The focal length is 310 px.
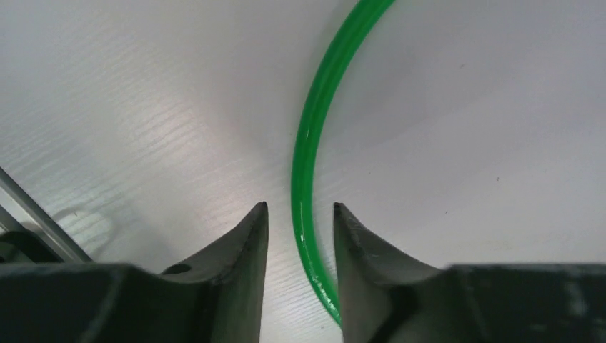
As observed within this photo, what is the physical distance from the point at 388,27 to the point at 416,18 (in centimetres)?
1.4

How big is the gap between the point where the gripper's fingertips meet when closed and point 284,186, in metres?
0.030

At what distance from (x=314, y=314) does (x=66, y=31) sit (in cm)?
21.4

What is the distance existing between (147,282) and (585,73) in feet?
0.735

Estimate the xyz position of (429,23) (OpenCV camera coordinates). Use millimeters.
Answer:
(61, -74, 150)

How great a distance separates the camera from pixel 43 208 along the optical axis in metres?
0.170

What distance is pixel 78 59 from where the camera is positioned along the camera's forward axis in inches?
5.68

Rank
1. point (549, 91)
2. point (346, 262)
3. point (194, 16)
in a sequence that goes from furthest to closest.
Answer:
1. point (549, 91)
2. point (194, 16)
3. point (346, 262)

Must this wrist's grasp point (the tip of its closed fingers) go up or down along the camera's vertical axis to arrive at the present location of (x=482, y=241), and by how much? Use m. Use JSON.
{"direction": "down", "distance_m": 0.027}

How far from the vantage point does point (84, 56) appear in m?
0.144

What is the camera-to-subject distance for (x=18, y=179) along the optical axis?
163mm

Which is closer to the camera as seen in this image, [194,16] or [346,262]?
[346,262]

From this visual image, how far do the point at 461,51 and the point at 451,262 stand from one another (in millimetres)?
133

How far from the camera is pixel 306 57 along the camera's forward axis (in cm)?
15.2

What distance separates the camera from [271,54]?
0.150 metres

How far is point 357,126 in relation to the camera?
0.546 feet

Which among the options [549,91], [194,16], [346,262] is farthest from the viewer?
[549,91]

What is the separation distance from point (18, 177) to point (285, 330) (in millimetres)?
185

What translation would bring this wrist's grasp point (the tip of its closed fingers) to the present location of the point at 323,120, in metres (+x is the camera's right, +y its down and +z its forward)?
(0.011, -0.045, 0.012)

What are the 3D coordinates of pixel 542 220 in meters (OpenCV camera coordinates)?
(0.155, 0.031, 0.198)

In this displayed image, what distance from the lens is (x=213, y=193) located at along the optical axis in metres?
0.174

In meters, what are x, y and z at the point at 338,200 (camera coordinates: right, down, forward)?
(0.020, 0.016, 0.181)

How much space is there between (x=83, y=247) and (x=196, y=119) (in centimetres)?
10.6

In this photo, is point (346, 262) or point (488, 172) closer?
point (346, 262)

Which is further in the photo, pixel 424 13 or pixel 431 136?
pixel 431 136

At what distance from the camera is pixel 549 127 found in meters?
0.175

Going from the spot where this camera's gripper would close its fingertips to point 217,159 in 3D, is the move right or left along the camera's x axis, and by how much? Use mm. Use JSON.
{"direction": "left", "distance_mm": 46}
